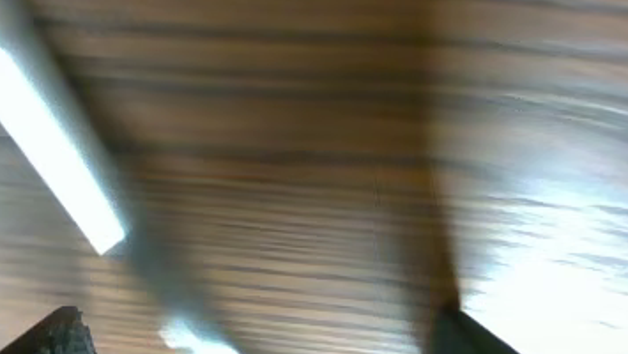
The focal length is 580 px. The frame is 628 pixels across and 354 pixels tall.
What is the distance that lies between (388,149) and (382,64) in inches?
0.51

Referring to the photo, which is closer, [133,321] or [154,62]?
[154,62]

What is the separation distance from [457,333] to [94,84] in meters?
0.065

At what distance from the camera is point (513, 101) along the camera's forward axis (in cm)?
8.3

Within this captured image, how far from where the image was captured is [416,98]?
0.083 meters

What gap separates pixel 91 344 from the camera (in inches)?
3.94

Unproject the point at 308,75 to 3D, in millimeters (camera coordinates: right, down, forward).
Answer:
(-1, -15, 82)

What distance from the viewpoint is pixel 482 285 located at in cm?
9.7

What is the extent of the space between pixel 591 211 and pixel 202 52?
0.062 metres

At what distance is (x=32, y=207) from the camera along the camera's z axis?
3.70 inches

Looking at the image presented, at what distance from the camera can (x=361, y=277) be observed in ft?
0.318

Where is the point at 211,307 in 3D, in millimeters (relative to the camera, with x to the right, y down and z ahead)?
(-18, 23, 101)

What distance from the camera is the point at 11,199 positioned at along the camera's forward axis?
9.3 centimetres

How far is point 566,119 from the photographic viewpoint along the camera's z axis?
84mm

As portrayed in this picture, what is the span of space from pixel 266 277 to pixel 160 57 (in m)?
0.040

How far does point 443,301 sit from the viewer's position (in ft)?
0.323

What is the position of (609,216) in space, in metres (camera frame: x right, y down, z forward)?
(0.043, 0.006, 0.090)

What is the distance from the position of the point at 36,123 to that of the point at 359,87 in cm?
5.1

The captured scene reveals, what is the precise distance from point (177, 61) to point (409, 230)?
4.4cm

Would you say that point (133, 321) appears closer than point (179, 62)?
No
